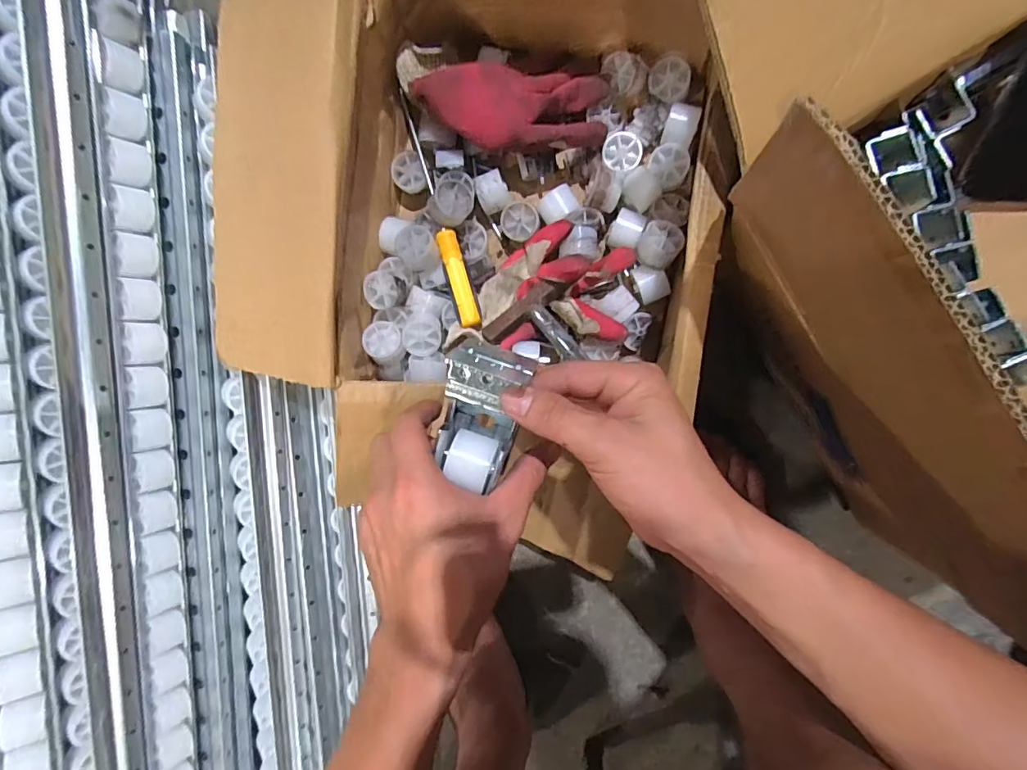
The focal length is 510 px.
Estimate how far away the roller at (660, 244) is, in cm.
43.7
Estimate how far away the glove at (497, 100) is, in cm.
43.0
